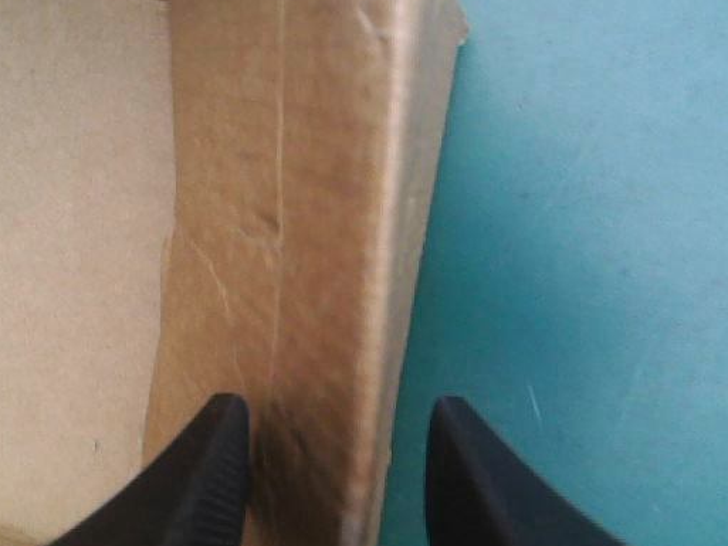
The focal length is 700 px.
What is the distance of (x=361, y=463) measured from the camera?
10.0 centimetres

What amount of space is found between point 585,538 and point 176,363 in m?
0.135

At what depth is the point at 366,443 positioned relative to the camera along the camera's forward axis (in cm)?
10.0

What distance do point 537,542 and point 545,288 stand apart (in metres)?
0.117

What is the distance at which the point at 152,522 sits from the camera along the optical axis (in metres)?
0.078

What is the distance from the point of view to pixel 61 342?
21.6 cm

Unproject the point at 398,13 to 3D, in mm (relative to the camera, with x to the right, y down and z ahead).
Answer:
(4, -33, 90)

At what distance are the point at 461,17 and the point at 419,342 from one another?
87 millimetres

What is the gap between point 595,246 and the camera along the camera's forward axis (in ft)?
0.605

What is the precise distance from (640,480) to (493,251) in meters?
0.071

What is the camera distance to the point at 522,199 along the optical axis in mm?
186

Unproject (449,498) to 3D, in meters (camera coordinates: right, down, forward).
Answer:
(0.012, 0.033, 0.103)

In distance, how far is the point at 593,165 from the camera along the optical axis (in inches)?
7.17

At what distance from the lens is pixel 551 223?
0.609ft

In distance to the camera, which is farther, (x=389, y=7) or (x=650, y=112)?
(x=650, y=112)

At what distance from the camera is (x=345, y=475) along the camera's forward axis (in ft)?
0.334

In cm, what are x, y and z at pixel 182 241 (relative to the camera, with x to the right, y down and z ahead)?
(-5.0, -0.9, 19.0)

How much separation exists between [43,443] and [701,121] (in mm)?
212

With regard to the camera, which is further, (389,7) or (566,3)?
(566,3)

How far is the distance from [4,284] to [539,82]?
170 mm
